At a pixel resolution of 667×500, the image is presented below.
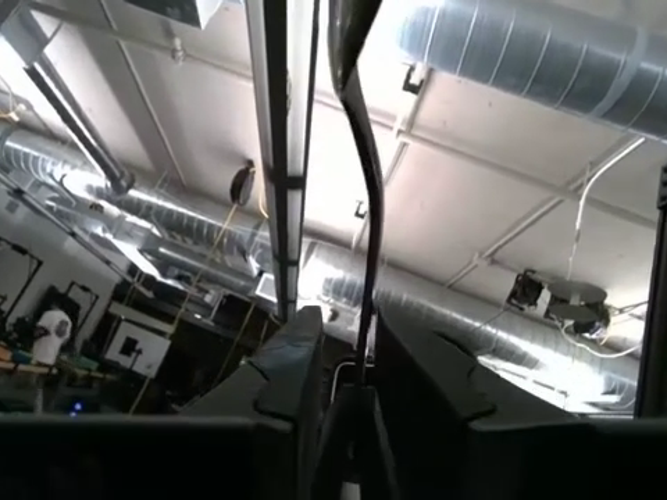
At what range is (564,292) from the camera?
3.084 metres

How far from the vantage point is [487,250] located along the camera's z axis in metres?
3.001

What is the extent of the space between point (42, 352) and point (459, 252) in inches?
137.41

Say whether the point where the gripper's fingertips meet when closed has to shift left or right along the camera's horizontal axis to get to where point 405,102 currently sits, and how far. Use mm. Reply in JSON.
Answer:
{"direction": "right", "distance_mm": 333}

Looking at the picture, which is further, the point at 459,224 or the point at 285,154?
the point at 459,224

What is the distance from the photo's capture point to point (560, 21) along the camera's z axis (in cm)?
131.4

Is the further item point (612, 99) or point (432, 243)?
point (432, 243)

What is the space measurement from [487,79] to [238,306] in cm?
340.7

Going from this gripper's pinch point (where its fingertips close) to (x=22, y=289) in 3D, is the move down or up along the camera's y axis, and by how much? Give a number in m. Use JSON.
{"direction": "down", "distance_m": 0.327}

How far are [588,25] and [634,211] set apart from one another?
1.340 meters

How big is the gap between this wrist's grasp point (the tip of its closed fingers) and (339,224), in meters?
3.156

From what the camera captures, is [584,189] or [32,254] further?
[32,254]

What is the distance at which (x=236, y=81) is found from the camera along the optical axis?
7.739 ft

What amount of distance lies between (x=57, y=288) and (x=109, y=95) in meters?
2.168

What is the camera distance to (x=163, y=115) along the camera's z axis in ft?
9.256

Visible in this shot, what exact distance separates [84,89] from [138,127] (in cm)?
39.9

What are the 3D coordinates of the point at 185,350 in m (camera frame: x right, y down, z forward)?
(-1.383, 0.940, 4.100)

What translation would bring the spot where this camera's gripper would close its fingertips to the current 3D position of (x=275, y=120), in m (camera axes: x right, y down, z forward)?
(-0.205, -0.469, 1.440)

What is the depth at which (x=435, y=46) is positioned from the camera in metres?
1.413

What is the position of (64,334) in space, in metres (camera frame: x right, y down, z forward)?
(-2.389, 0.747, 3.817)

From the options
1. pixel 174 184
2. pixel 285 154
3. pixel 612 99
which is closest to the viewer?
pixel 612 99

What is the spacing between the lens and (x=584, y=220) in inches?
97.44

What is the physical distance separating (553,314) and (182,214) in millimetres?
2744

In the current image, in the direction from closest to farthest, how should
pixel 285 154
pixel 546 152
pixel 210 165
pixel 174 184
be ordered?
pixel 285 154 → pixel 546 152 → pixel 210 165 → pixel 174 184

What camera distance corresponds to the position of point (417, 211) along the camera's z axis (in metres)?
2.881

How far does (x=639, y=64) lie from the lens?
1.313 m

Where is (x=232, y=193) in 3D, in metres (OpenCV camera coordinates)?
(-0.704, -0.390, 3.095)
